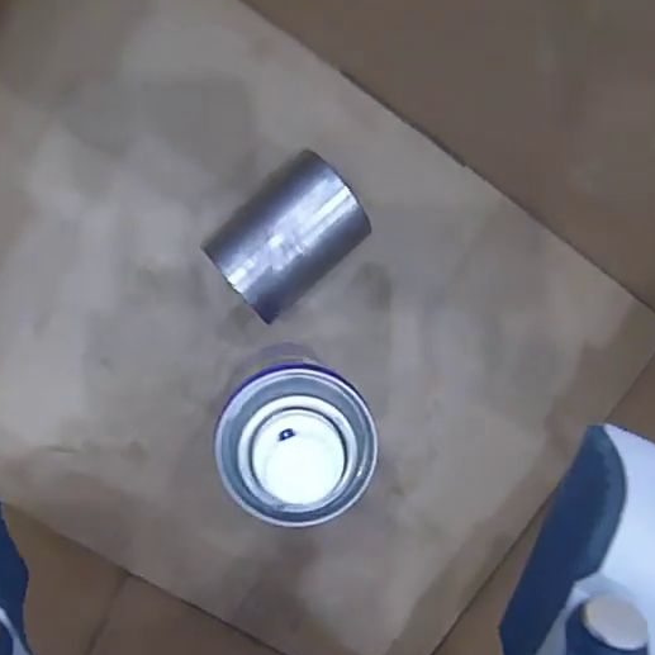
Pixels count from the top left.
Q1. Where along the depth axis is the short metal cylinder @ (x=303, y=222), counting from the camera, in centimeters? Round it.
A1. Roughly 22 centimeters.

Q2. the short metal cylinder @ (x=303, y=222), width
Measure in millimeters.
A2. Around 38 millimeters, I'd say.

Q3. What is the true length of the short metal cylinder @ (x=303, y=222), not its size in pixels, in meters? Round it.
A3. 0.06 meters or so.

